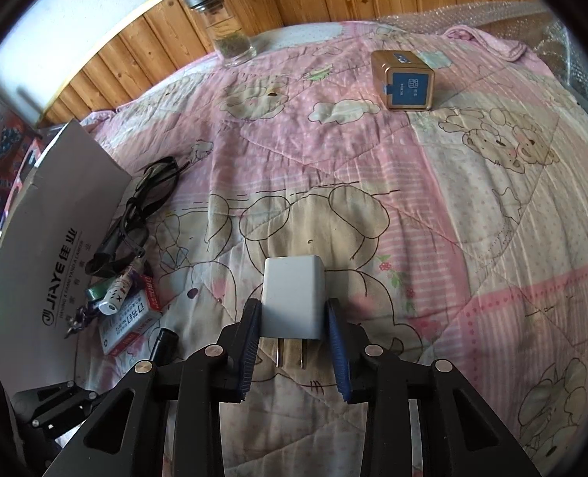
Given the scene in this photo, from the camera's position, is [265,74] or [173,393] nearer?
[173,393]

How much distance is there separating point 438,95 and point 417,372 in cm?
25.1

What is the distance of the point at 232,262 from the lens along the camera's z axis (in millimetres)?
151

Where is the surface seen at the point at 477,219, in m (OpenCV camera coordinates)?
(0.118, -0.013, 0.120)

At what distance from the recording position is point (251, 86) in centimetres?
27.1

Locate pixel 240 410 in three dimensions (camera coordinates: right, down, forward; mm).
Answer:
(-30, 97, 106)

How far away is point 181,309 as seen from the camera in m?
0.146

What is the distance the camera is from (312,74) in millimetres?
247

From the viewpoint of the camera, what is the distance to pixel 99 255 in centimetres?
14.4

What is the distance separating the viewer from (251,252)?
0.150m

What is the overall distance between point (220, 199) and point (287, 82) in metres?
0.188

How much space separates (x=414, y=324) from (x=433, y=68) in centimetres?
30.9

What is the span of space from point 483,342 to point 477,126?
0.184m

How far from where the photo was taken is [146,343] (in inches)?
5.51

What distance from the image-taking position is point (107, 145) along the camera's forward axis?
0.372 meters

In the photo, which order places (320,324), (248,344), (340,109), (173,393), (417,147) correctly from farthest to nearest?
(340,109)
(417,147)
(320,324)
(248,344)
(173,393)

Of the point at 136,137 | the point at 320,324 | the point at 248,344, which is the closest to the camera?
the point at 248,344

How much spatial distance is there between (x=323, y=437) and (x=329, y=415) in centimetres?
1.4

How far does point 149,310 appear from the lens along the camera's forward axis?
139 mm

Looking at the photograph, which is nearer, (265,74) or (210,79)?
(265,74)

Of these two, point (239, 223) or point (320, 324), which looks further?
point (239, 223)

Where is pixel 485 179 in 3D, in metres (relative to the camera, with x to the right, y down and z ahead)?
(0.140, -0.044, 0.129)

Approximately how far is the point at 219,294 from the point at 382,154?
151mm
